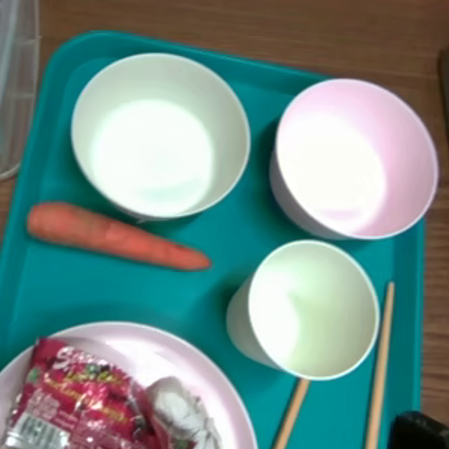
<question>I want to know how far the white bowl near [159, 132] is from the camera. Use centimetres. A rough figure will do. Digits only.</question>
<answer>37</answer>
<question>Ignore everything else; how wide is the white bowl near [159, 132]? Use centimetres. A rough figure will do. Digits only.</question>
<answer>12</answer>
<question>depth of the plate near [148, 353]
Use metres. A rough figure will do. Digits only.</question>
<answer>0.33</answer>
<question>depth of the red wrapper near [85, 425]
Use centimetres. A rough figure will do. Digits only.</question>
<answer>30</answer>
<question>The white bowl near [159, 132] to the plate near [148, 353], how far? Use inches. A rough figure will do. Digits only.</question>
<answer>6</answer>
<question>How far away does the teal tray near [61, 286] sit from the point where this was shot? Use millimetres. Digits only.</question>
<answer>342</answer>
